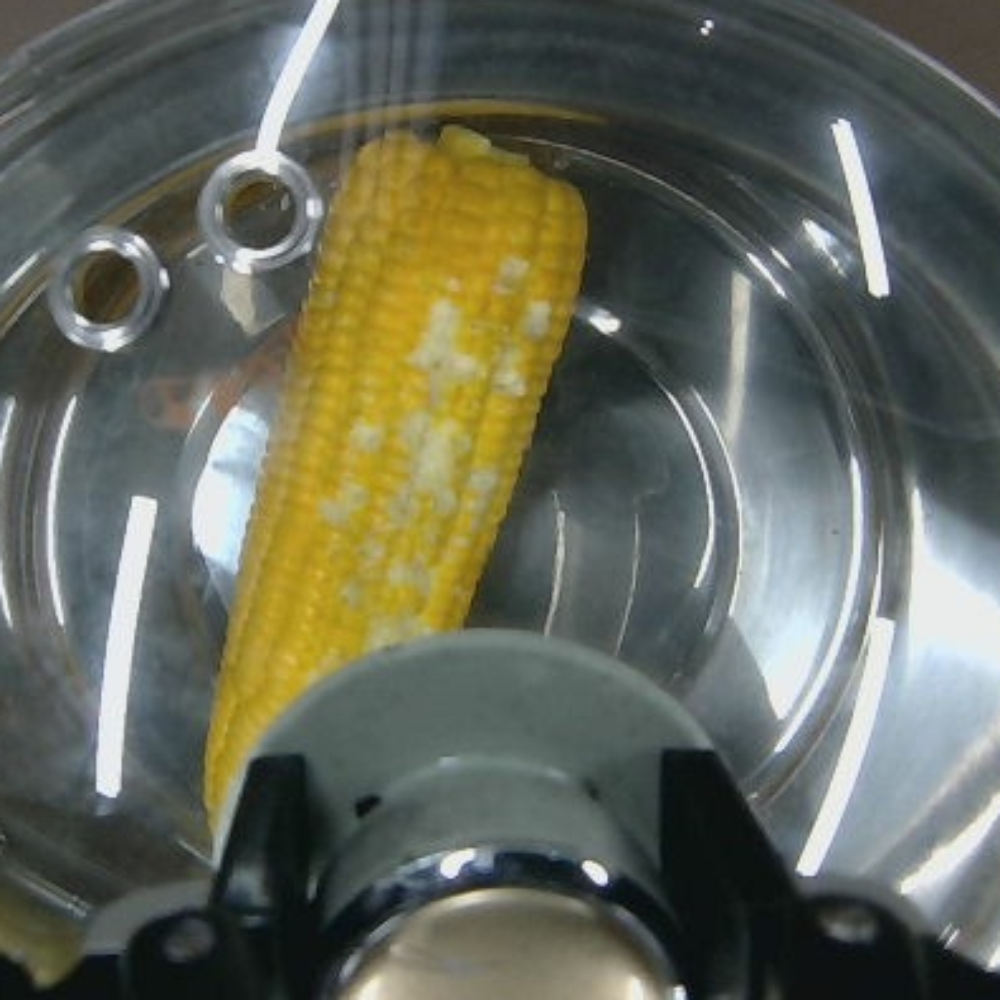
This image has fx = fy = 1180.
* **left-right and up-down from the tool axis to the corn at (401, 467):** 11 millimetres to the left, then 36 millimetres up
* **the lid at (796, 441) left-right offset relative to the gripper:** 77 millimetres to the right
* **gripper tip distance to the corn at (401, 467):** 81 millimetres
